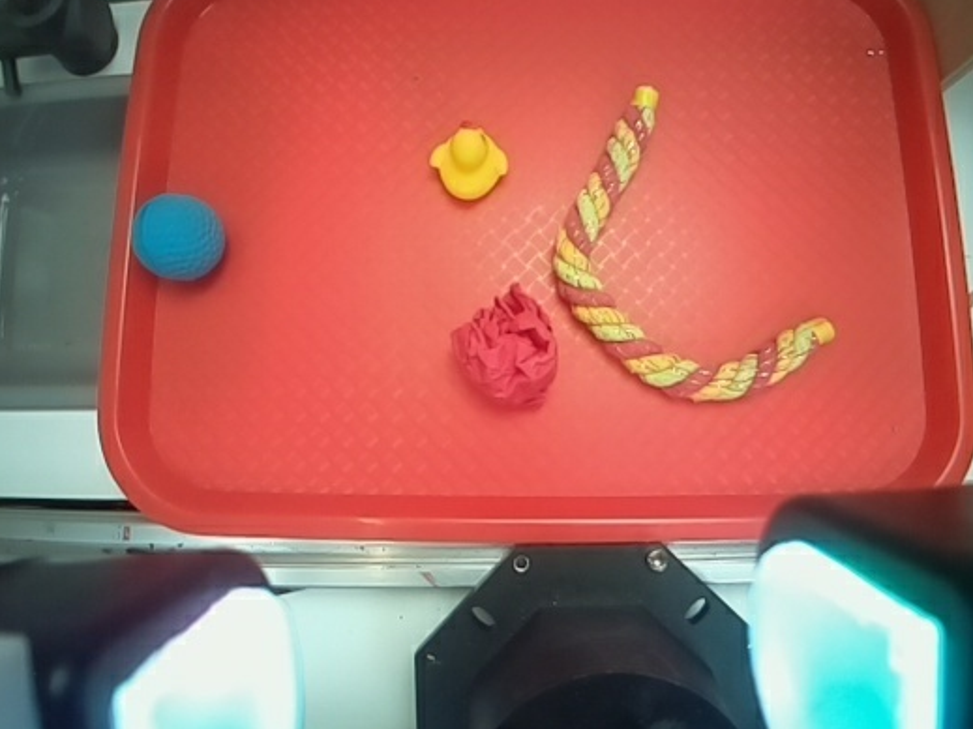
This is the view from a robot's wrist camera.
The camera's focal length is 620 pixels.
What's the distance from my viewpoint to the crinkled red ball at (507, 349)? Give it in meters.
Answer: 0.258
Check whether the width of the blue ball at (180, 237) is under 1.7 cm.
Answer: no
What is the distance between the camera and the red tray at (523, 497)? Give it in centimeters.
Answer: 28.0
